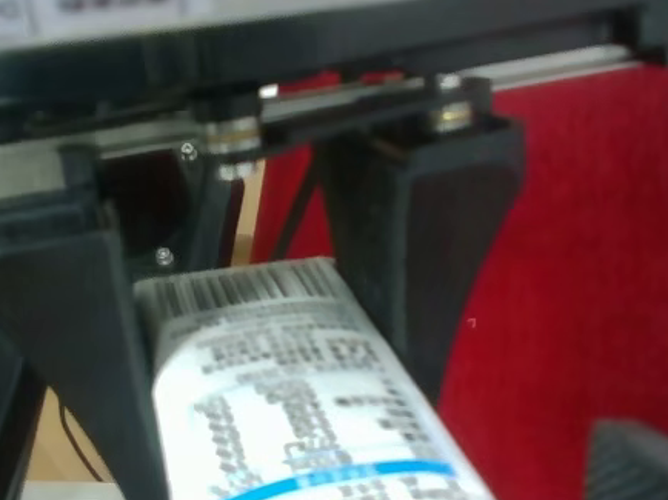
Give the depth of the spot at pixel (193,223) relative to the camera. (Unit: cm) No need to be exact. Use a full sentence.
The spot at pixel (193,223) lies at roughly 38 centimetres from the camera.
What is the distance between the camera and the spot at pixel (151,270)? (Unit: cm) No need to be exact. Use a full sentence.
The estimated depth of the spot at pixel (151,270) from the camera is 37 centimetres.
i need the depth for the spot at pixel (651,262)
(Unit: cm) No need to be exact. Use a full sentence.
The estimated depth of the spot at pixel (651,262) from the camera is 38 centimetres.
The spot at pixel (151,270) is how far from the spot at pixel (622,223)? (Unit: cm) No need to be exact. Use a full sentence.
A string stretched from the spot at pixel (622,223) to the spot at pixel (151,270) would measure 19 centimetres.
From this vantage point, how far off is the spot at pixel (525,313)? (Unit: cm) No need to be exact. Use a full sentence.
In camera coordinates, the spot at pixel (525,313) has a depth of 40 centimetres.
Depth reading at the spot at pixel (622,223)? (Unit: cm) No need to be exact. Use a full sentence.
The image puts the spot at pixel (622,223) at a depth of 39 centimetres.
